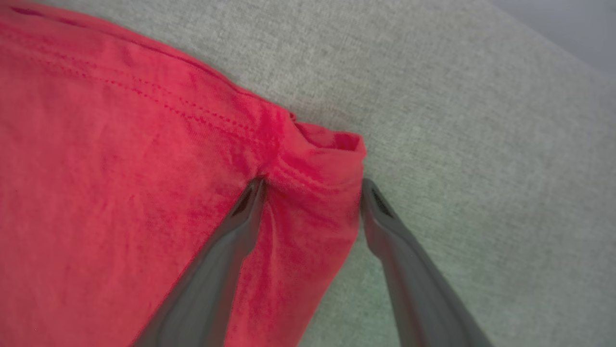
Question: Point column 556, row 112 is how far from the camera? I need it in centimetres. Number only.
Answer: 10.4

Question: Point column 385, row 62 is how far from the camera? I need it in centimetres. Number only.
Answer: 9.9

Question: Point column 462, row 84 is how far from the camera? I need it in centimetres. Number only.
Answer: 10.1

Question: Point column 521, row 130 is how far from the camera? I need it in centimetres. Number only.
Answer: 10.3

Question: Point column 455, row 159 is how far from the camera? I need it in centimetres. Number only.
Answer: 10.4

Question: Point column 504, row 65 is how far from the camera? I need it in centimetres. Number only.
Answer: 10.1

